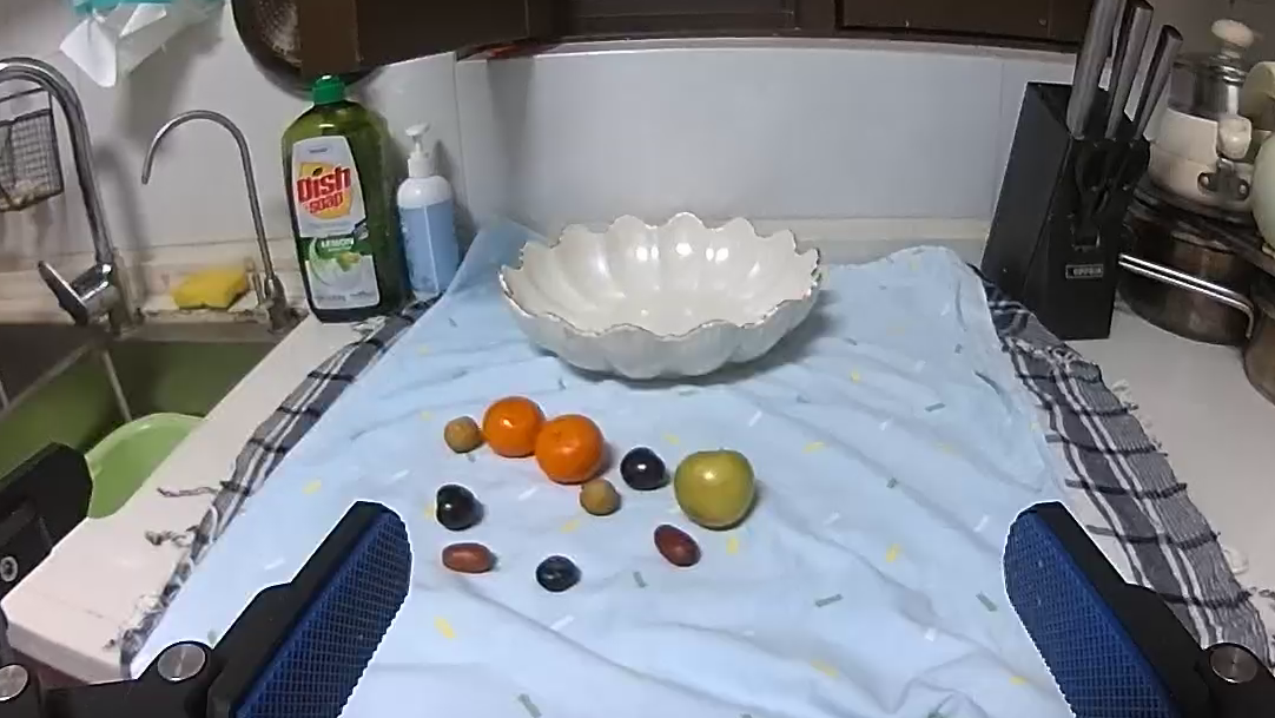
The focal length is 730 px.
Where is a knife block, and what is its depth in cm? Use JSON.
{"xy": [1054, 246], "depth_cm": 61.5}
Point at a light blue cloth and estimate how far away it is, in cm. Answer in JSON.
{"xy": [838, 687], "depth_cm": 29.5}
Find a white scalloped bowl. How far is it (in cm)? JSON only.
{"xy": [635, 300], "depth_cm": 71.9}
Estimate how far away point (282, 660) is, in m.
0.067
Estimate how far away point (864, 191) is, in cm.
78.2
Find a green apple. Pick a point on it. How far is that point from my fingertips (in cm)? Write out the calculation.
Where the fingertips would meet: pixel (713, 489), depth ≈ 12.9 cm
Green apple: pixel (713, 486), depth ≈ 40.5 cm
Forward = object depth − fingertip depth = 40.5 − 12.9 = 27.6 cm
Right of the fingertips ≈ 0.2 cm
Down from the fingertips ≈ 7.6 cm
Distance = √(forward² + right² + down²) = √(27.6² + 0.2² + 7.6²) = 28.6 cm
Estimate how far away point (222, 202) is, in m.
0.767
